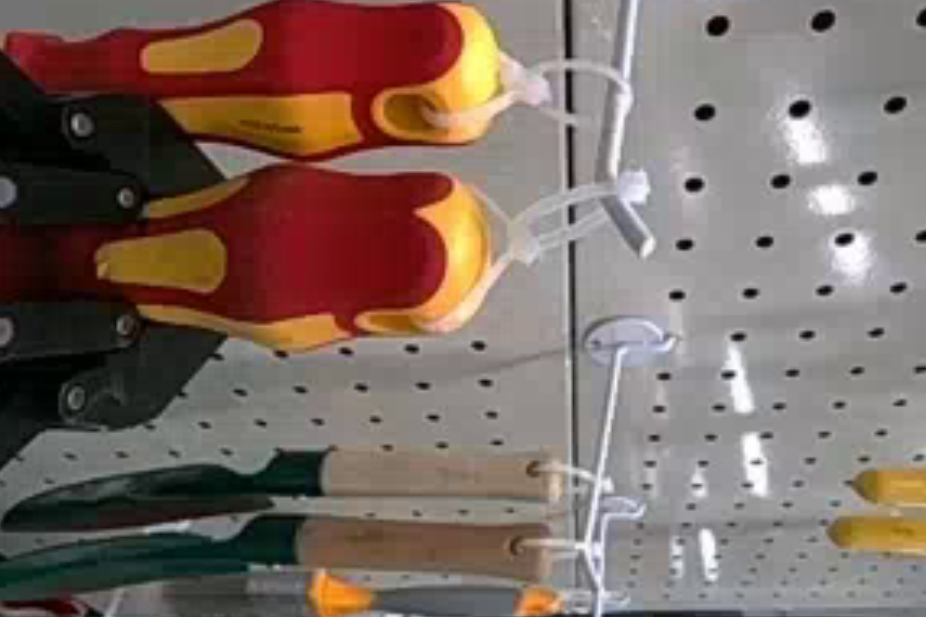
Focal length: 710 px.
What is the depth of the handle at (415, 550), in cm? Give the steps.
Real size ≈ 8.7 cm
Opposite edges: (297, 548), (543, 553)
Size in the image = sqrt((543 - 297)^2 + (553 - 548)^2) = 246 px
Depth = focal length * real size / size in the image = 710 * 8.7 / 246 = 25.1 cm
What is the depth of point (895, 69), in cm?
20.5
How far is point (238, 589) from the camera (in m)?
0.40
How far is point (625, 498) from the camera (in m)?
0.42
